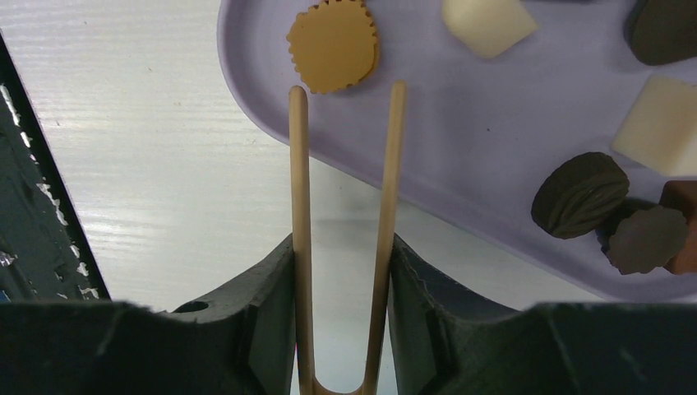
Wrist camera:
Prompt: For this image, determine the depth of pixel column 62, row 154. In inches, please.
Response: 6.5 in, roughly.

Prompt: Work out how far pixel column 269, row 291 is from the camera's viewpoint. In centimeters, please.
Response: Depth: 8.6 cm.

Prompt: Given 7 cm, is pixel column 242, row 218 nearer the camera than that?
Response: No.

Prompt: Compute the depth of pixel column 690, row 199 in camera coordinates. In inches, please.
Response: That's 5.1 in.

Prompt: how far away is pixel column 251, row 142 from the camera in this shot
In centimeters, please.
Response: It's 15.1 cm away.

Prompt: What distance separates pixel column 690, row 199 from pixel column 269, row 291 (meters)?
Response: Straight line: 0.153 m.

